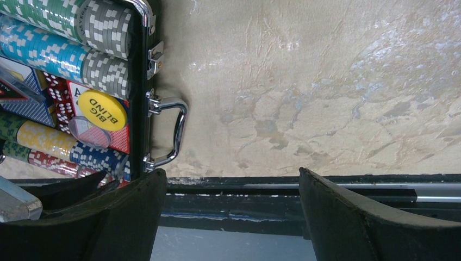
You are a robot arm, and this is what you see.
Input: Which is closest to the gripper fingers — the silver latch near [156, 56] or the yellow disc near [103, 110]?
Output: the silver latch
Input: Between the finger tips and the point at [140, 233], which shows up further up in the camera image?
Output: the finger tips
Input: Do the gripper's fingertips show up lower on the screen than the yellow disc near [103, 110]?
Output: yes
